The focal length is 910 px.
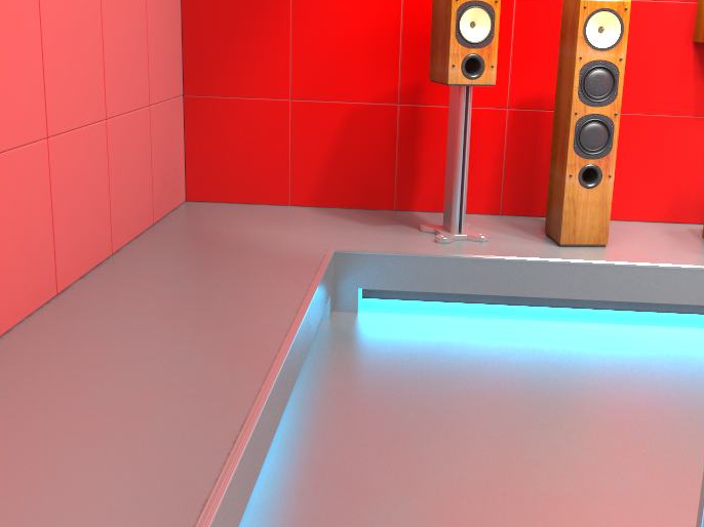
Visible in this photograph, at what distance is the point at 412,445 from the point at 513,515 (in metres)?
0.42

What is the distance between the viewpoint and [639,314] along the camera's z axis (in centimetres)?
367

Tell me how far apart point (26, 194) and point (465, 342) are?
1572 millimetres

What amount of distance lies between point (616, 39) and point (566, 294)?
1.01 metres

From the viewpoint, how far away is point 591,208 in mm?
3660

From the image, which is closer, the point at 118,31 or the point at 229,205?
the point at 118,31

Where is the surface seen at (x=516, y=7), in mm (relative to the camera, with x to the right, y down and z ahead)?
(733, -1139, 4000)

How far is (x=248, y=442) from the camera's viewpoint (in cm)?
200

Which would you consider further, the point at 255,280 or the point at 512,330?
the point at 512,330

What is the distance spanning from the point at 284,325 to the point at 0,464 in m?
1.00

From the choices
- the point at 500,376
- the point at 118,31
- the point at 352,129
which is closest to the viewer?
the point at 500,376

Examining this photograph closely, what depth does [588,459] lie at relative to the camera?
2.46 meters

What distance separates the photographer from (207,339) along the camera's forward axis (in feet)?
8.48

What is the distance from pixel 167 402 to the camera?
7.14 feet

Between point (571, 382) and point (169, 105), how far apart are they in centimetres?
216

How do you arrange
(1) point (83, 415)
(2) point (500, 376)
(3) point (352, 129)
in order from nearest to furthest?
(1) point (83, 415), (2) point (500, 376), (3) point (352, 129)

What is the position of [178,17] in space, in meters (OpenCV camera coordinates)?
(-0.78, -1.10, 4.10)

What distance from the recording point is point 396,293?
379 centimetres

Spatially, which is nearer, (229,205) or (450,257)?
(450,257)

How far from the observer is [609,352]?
3.25 meters

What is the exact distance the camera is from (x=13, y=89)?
8.45 feet

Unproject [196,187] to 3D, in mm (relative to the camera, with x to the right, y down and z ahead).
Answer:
(-736, -363, 4361)

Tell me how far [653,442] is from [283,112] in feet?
7.77
